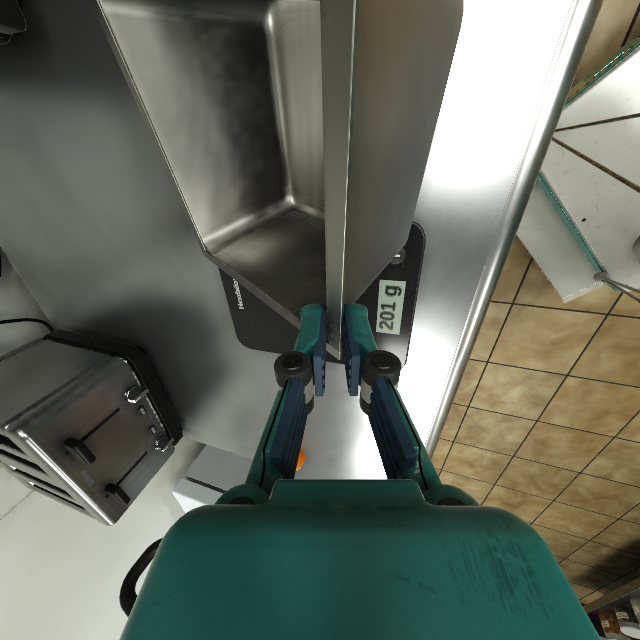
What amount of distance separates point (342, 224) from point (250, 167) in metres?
0.156

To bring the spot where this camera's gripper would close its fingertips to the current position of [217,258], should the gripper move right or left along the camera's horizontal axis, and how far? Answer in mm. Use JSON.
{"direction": "left", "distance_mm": 91}

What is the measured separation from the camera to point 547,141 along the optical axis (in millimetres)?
184

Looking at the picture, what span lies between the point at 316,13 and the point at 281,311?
16.8 cm

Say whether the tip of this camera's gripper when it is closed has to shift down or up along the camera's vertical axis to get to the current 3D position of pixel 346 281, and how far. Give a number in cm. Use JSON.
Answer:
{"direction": "up", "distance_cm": 2.9}

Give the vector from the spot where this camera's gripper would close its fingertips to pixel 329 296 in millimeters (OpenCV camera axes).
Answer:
(-3, -20, -13)

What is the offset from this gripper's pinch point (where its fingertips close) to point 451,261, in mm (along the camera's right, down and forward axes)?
(113, -63, 102)

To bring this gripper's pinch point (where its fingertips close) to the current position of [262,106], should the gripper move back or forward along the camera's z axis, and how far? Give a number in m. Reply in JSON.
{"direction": "forward", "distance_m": 0.050}

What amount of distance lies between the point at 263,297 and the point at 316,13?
0.534 feet

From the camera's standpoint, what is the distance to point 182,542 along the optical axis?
0.045 meters

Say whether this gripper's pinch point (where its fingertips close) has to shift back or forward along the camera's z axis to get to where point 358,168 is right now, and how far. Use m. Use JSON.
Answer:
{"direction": "back", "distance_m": 0.042}

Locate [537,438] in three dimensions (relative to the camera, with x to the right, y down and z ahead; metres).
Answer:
(1.113, 0.606, 1.329)

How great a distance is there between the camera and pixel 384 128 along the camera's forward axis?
0.314 ft

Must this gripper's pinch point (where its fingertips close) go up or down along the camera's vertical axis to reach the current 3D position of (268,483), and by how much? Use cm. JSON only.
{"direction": "down", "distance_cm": 3.6}

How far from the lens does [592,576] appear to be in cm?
177.6

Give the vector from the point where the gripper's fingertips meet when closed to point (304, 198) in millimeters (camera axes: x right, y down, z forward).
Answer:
(-22, -119, 98)

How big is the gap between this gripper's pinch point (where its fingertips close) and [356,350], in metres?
0.029

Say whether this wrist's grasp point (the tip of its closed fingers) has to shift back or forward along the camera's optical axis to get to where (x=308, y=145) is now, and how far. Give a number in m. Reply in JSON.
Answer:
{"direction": "forward", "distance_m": 0.061}

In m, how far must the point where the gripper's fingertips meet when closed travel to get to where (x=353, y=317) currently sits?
0.016

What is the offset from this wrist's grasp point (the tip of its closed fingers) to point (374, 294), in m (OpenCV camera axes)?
(0.046, -0.034, 0.122)
